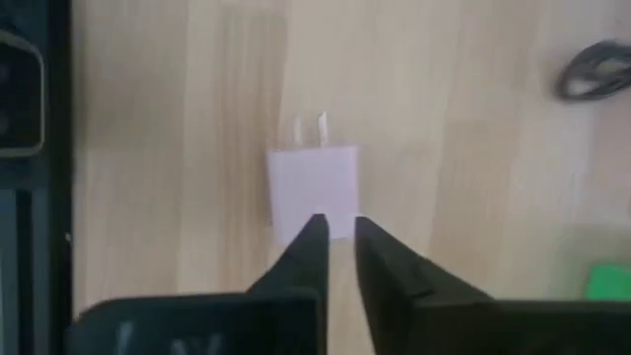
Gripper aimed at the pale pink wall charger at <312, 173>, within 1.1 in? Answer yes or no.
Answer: yes
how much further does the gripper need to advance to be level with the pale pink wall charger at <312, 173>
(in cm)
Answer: 6.6 cm
